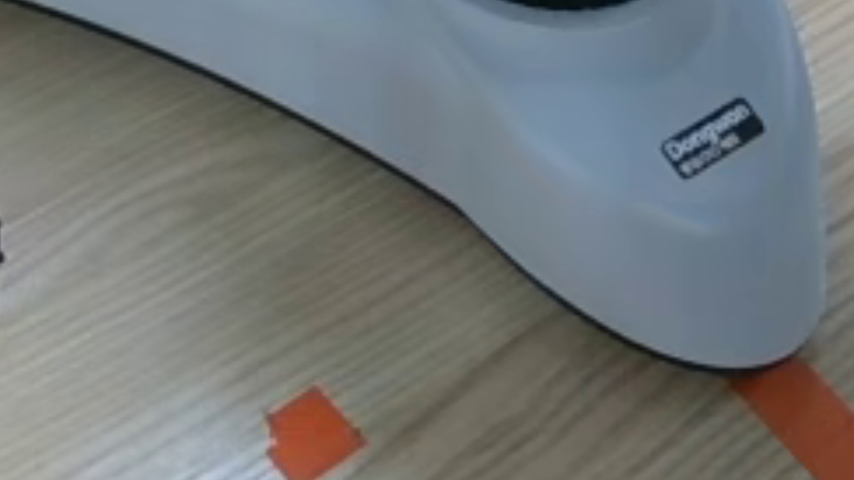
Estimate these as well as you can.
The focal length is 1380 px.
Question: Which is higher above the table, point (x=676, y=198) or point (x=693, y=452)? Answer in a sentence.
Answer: Of point (x=676, y=198) and point (x=693, y=452), point (x=676, y=198) is higher.

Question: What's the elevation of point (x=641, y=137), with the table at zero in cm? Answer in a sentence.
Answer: Point (x=641, y=137) is 5.7 centimetres above the table.

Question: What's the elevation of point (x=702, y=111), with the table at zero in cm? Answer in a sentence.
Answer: Point (x=702, y=111) is 5.8 centimetres above the table.

